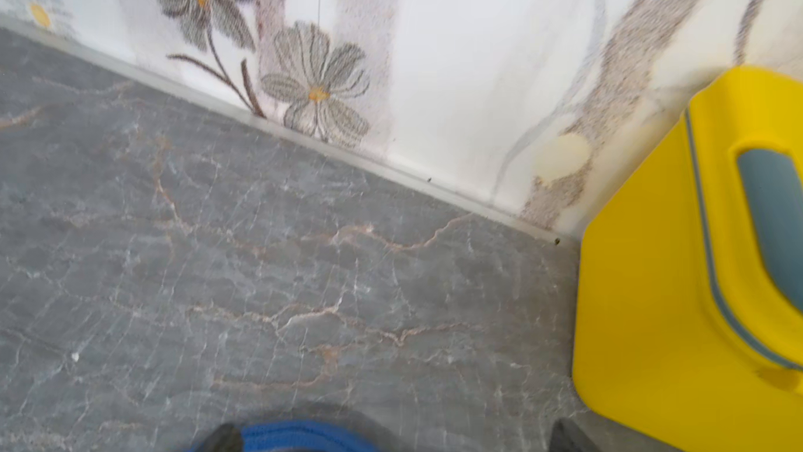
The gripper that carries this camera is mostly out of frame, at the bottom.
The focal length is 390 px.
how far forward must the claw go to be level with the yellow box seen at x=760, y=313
5.4 cm along the approach axis.
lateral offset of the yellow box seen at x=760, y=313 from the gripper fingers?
13.5 cm to the right.
